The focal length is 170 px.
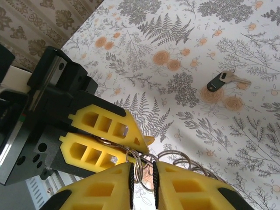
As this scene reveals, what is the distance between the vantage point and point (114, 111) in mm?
125

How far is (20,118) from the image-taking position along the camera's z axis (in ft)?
0.388

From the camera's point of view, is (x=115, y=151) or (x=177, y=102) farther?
(x=177, y=102)

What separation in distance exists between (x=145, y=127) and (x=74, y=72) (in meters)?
0.229

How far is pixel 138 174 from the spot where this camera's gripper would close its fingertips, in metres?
0.031

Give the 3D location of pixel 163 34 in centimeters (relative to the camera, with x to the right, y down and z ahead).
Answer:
(5.5, -17.5, 42.5)

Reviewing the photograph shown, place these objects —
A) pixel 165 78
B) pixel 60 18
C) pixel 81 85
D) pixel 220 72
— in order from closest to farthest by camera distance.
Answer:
1. pixel 81 85
2. pixel 220 72
3. pixel 165 78
4. pixel 60 18

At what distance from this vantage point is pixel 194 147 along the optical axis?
300mm

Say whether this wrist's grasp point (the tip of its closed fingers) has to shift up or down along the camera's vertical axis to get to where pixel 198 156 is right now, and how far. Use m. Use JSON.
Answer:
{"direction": "down", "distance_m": 0.053}

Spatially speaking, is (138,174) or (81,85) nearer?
(138,174)

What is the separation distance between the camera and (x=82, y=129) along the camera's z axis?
0.389 feet

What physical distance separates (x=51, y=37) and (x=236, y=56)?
2.011 ft

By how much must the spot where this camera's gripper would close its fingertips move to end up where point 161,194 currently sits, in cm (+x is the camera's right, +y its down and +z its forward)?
(0.7, -0.1, -2.7)

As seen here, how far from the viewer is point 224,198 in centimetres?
5.7

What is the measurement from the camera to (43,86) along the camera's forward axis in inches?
4.91

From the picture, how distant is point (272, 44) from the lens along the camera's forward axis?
0.312m

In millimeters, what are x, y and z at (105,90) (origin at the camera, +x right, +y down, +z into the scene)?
(-90, -36, 433)

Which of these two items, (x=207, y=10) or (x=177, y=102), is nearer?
(x=177, y=102)

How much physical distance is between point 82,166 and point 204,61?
320 mm

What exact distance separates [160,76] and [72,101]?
0.287m

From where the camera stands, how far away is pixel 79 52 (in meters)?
0.537

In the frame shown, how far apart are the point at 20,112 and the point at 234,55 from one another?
35.8cm

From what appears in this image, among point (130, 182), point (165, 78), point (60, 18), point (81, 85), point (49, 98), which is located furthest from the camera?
point (60, 18)

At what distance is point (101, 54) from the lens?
0.490 m

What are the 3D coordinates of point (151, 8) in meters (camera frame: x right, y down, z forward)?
(0.028, -0.271, 0.479)

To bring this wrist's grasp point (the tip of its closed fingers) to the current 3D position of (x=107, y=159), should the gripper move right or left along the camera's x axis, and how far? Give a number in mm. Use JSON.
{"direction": "left", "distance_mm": 26}
